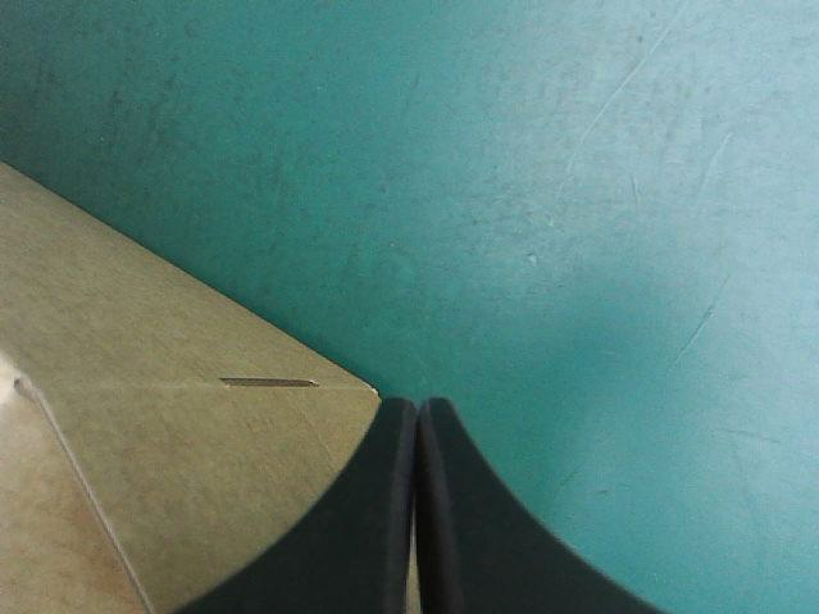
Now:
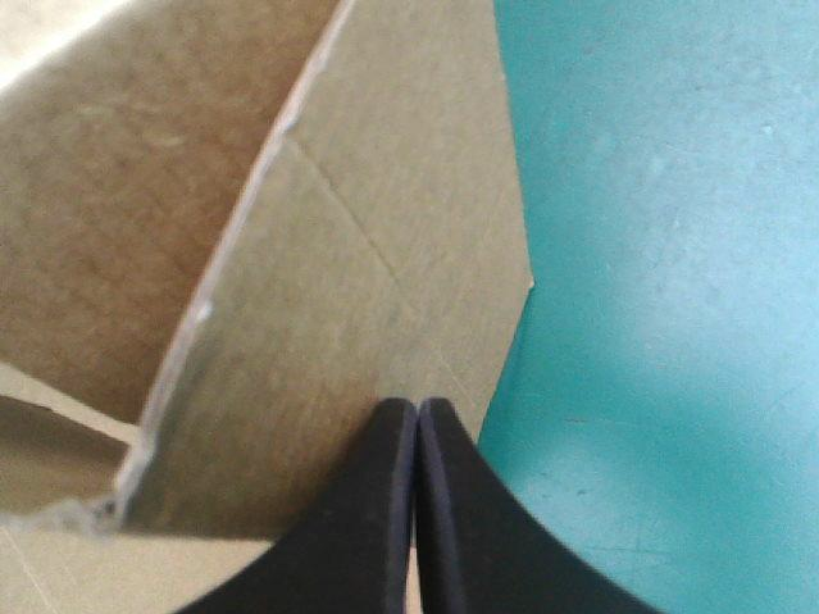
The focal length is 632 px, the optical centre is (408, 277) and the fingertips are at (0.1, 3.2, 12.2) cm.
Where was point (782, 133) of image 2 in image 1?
[544, 262]
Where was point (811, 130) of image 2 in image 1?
[566, 258]
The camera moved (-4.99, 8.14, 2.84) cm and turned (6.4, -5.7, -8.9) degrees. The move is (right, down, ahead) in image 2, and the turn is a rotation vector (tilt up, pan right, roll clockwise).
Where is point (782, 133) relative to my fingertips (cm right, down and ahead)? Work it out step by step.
In image 1: (544, 262)
Lens distortion: small
Corrected for the turn = (544, 262) rotated by (-6.4, 5.7, 8.9) degrees = (607, 360)
Shift in y = 360 - 133 = 227 px
Pixels from centre = 360 - 277 = 83 px
Depth = (focal length * move down - pixels from centre * move ahead) / shift = (632 * 8.14 - 83 * 2.84) / 227 = (5144.48 - 235.72) / 227 = 4908.76 / 227 = 21.6 cm
Right of the camera ≈ 12.6 cm
Down from the camera ≈ -4.9 cm
From the fingertips = (right, down, depth) - fingertips = (12.6, -4.9, 21.6) - (0.1, 3.2, 12.2) = (12.5, -8.1, 9.4) cm
If I closed now, would that point be between the fingertips? no
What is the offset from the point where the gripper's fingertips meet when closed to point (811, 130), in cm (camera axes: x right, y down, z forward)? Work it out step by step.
In image 1: (566, 258)
Lens distortion: small
Corrected for the turn = (566, 258) rotated by (-6.4, 5.7, 8.9) degrees = (631, 360)
Shift in y = 360 - 130 = 230 px
Pixels from centre = 360 - 277 = 83 px
Depth = (focal length * move down - pixels from centre * move ahead) / shift = (632 * 8.14 - 83 * 2.84) / 230 = (5144.48 - 235.72) / 230 = 4908.76 / 230 = 21.3 cm
Right of the camera = (x - centre x) * depth / focal length = (811 - 408) * 21.3 / 632 = 13.6 cm
Down from the camera = (y - centre y) * depth / focal length = (130 - 277) * 21.3 / 632 = -5.0 cm
From the fingertips = (right, down, depth) - fingertips = (13.6, -5.0, 21.3) - (0.1, 3.2, 12.2) = (13.5, -8.2, 9.1) cm
If I closed now, would that point be between the fingertips? no
